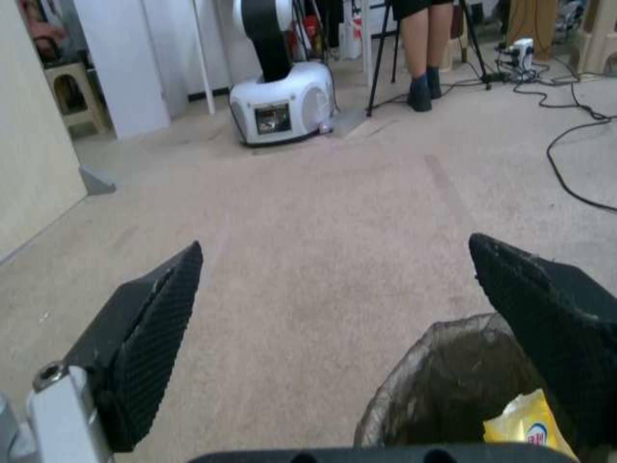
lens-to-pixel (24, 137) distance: 41 in.
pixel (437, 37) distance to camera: 57 in.
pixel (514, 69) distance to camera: 60 in.
